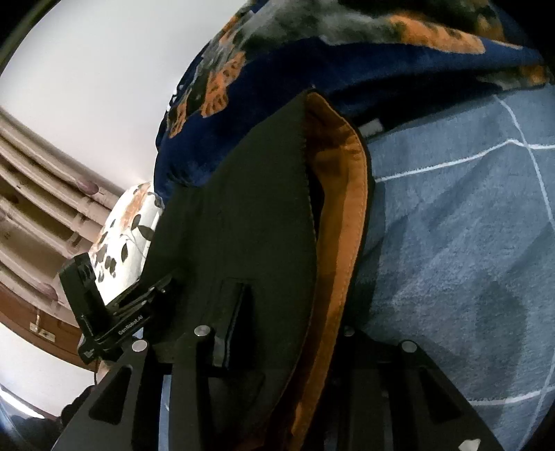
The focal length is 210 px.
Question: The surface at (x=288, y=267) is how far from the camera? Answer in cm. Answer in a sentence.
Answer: The surface at (x=288, y=267) lies at roughly 9.7 cm from the camera.

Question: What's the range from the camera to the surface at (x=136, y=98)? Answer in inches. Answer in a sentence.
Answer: Looking through the camera, the surface at (x=136, y=98) is about 15.4 in away.

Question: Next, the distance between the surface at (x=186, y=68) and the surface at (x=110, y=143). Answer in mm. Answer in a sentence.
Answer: From the surface at (x=186, y=68) to the surface at (x=110, y=143) it is 487 mm.

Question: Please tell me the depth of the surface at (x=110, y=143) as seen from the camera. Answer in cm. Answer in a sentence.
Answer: The distance from the camera to the surface at (x=110, y=143) is 56.0 cm.

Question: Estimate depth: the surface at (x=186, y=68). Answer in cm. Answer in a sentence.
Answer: Measured from the camera, the surface at (x=186, y=68) is 32.0 cm away.

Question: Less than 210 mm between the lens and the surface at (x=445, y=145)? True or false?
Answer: True.

